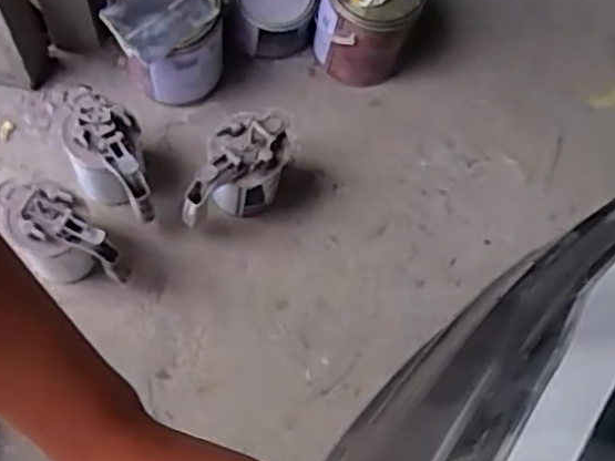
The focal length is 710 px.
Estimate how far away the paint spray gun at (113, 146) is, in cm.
109.7
